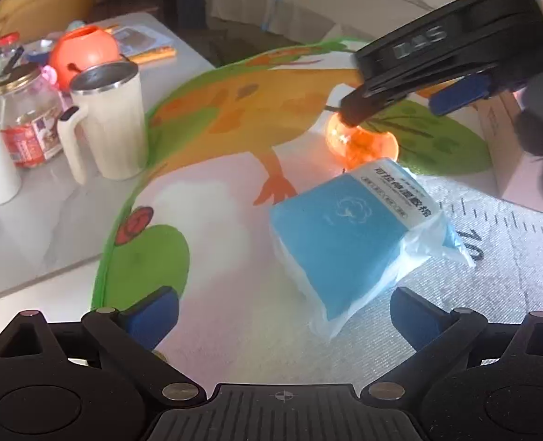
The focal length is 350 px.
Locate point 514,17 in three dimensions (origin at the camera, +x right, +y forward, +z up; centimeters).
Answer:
(9.3, 9.2, 7.7)

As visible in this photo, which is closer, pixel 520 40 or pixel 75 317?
pixel 520 40

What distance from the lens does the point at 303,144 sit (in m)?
0.285

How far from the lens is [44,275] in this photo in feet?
1.053

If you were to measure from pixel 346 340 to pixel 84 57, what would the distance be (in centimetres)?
63.5

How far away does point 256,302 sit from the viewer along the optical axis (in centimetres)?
18.6

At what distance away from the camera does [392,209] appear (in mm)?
178

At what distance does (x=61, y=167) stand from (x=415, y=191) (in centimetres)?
46.8

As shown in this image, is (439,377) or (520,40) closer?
(439,377)

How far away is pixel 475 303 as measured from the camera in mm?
187

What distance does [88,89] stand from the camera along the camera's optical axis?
327mm

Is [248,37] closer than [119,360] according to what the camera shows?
No

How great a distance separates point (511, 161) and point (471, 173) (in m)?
0.043

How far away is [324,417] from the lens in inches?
2.14

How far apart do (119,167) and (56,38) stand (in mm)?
905

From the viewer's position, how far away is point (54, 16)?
1250 millimetres

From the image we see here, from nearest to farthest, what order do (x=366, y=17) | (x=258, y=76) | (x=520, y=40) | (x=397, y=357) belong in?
(x=520, y=40) < (x=397, y=357) < (x=258, y=76) < (x=366, y=17)

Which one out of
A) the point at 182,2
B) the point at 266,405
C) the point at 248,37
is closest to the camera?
the point at 266,405

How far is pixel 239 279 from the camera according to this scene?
0.642ft

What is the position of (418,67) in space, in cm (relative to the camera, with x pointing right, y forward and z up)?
(6.0, 12.4, 6.2)

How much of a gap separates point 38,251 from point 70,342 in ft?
1.109

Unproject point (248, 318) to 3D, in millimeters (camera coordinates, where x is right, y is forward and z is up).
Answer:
(-12, 179, -52)

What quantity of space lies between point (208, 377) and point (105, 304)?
3.60 inches
